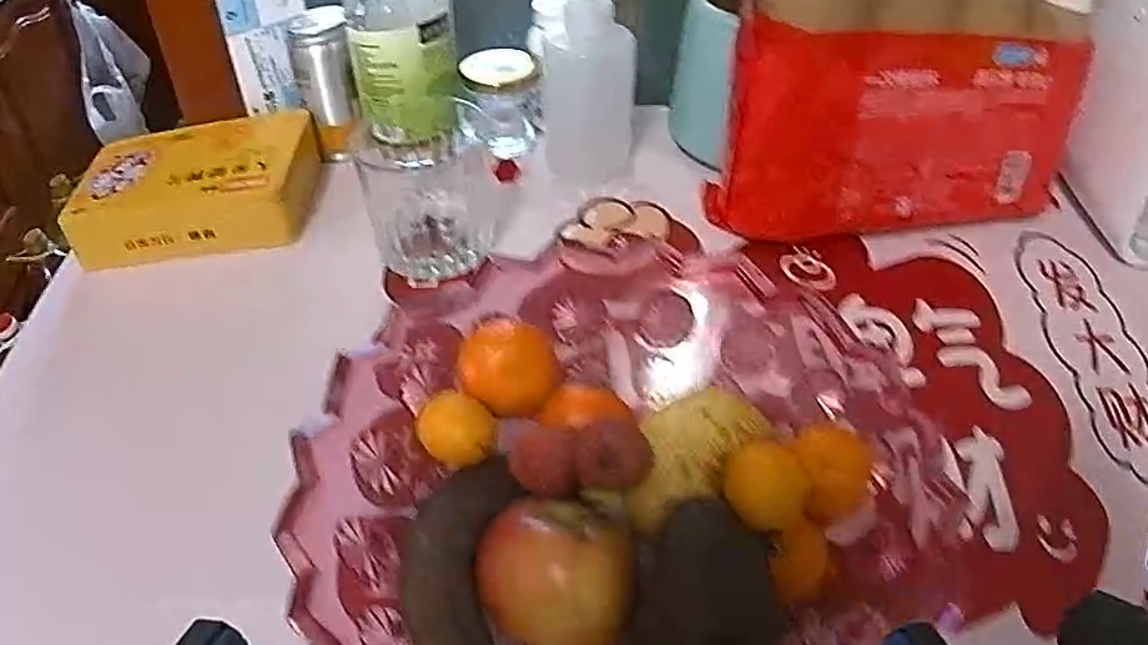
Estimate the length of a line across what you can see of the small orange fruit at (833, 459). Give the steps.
Physical span ≈ 3.9 cm
Endpoints: (826, 424), (845, 516)
Span in the image = √((845 - 826)² + (516 - 424)²) = 94 px
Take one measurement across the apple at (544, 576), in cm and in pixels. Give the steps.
Physical span ≈ 6.0 cm
Endpoints: (477, 556), (630, 603)
Span in the image = √((630 - 477)² + (603 - 556)²) = 160 px
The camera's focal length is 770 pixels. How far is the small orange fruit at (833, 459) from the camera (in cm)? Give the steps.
Distance from the camera = focal length × physical span / span in the image = 770 × 3.9 / 94 = 31.9 cm
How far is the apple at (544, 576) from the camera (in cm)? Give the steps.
Distance from the camera = focal length × physical span / span in the image = 770 × 6.0 / 160 = 28.9 cm
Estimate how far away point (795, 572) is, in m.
0.294
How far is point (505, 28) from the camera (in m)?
0.556
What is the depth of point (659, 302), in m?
0.378
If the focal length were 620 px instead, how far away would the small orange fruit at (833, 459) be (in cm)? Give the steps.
Distance from the camera = focal length × physical span / span in the image = 620 × 3.9 / 94 = 25.7 cm
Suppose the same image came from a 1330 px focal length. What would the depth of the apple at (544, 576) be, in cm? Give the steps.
Distance from the camera = focal length × physical span / span in the image = 1330 × 6.0 / 160 = 49.9 cm
